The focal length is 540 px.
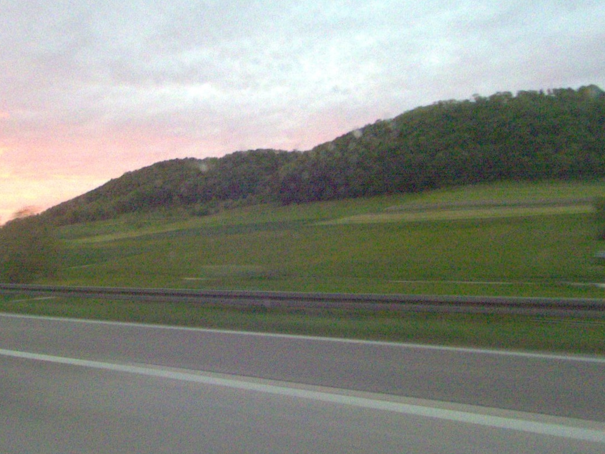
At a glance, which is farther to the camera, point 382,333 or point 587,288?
point 587,288

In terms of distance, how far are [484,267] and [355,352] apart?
78.7 m

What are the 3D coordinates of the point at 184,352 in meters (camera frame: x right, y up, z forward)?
(-1.82, -1.85, 8.10)

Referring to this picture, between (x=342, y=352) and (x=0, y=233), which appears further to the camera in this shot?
(x=0, y=233)

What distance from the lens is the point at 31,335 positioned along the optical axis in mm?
9654

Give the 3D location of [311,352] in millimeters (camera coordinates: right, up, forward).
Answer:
(126, -1858, 8336)

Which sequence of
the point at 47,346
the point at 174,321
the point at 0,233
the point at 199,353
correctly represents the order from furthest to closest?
the point at 0,233, the point at 174,321, the point at 47,346, the point at 199,353

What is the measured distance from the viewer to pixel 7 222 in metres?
74.3

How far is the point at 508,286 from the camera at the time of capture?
66186 millimetres

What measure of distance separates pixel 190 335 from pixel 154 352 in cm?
184

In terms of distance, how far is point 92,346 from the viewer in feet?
28.0

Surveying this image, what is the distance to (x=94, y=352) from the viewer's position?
8.08 m

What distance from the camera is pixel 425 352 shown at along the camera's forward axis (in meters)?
8.43

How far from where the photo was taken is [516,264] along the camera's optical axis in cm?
8193

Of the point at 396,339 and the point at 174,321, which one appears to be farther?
the point at 174,321

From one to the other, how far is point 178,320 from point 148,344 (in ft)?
10.5

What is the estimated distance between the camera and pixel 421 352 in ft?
27.5

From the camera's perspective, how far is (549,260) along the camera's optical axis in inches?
3296

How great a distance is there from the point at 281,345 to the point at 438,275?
7379 cm

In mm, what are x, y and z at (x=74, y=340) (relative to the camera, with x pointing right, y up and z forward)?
(-4078, -1940, 9205)

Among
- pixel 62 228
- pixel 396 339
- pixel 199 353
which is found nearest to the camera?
pixel 199 353

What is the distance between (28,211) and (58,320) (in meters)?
56.7

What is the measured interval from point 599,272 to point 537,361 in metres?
71.0
